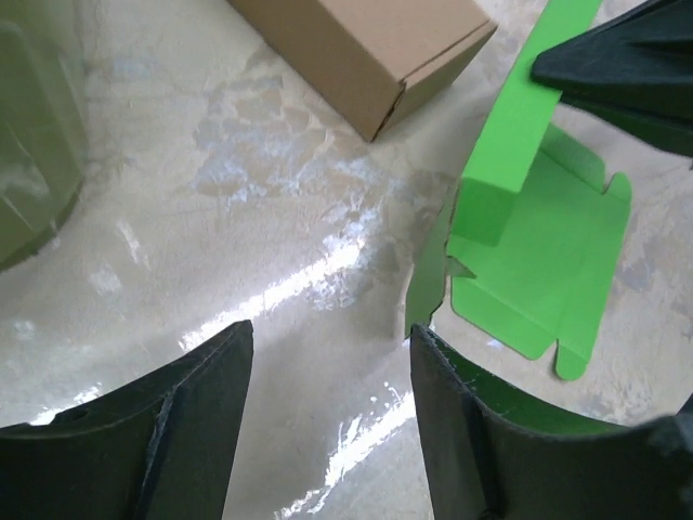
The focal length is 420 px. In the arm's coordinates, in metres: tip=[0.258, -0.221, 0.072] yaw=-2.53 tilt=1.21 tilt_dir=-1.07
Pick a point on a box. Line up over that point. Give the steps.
Box: pixel (376, 56)
Going straight down, the gripper lands at: (299, 357)
Offset right in the image ≈ 0.023 m
Offset up in the image ≈ 0.141 m
Image right, in the arm's axes = (cos(yaw), sin(yaw)) = (cos(-2.53), sin(-2.53)) = (-0.819, -0.574)
Image up, in the arm's axes = (-sin(yaw), cos(yaw)) = (0.574, -0.819)
Move = offset right × image right + offset up × image up = 0.023 × (-0.819, -0.574) + 0.141 × (0.574, -0.819) = (0.062, -0.129) m
Goal = tip + move = (0.258, -0.221) + (0.062, -0.129) = (0.320, -0.350) m
Distance to move = √(0.062² + (-0.129)²) = 0.143 m
Already lined up (within 0.02 m)? 0.143 ≥ 0.02, so no
